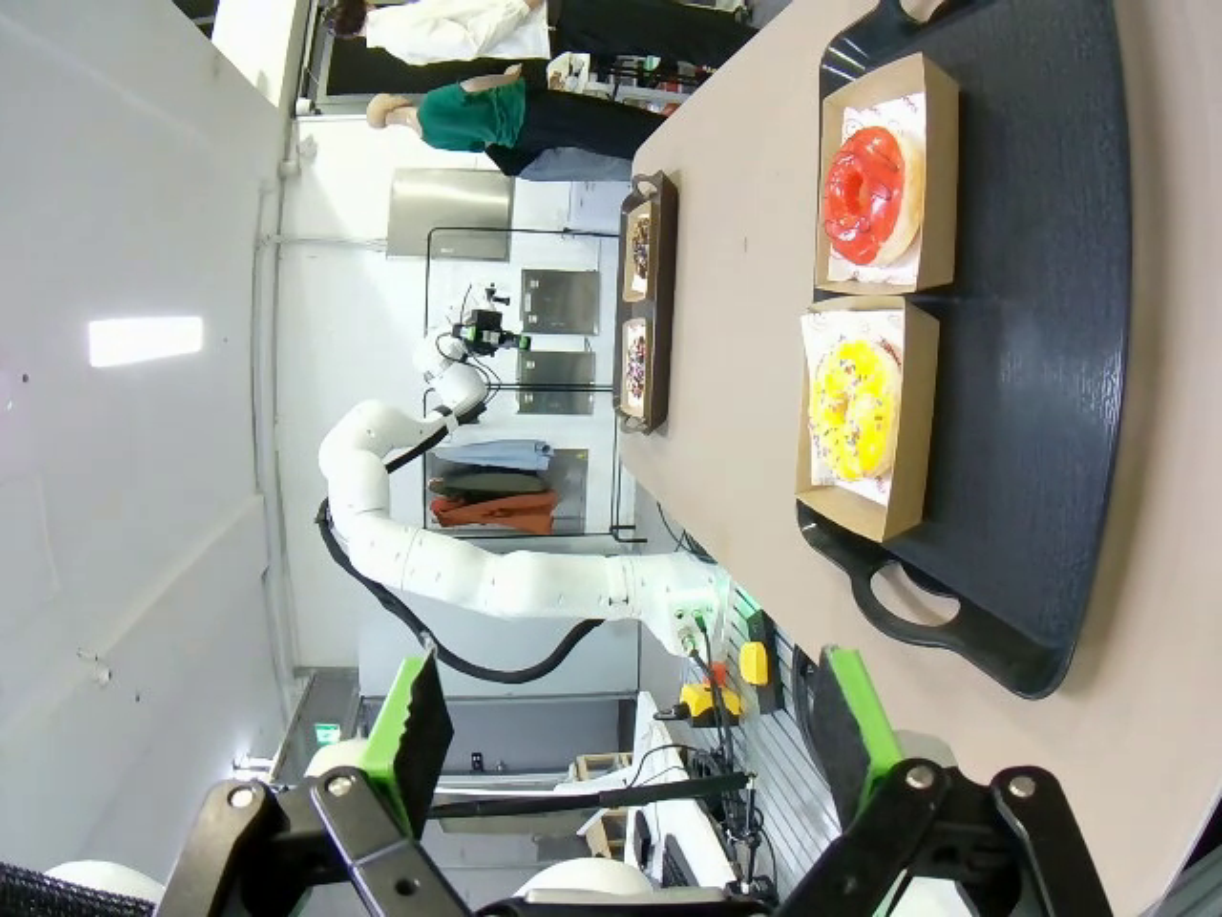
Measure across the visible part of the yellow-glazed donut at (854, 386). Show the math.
True span ≈ 9.1 cm
Opposite edges: (854, 341), (854, 480)
Span in pixels = 480 - 341 = 139 px
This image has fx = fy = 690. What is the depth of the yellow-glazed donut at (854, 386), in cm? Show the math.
Distance from the camera = focal length · true span / span in pixels = 690 · 9.1 / 139 = 45.2 cm
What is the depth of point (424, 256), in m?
4.099
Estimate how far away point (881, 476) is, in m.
0.410
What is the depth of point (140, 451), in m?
2.331
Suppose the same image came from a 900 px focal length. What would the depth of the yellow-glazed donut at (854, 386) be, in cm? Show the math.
Distance from the camera = focal length · true span / span in pixels = 900 · 9.1 / 139 = 58.9 cm
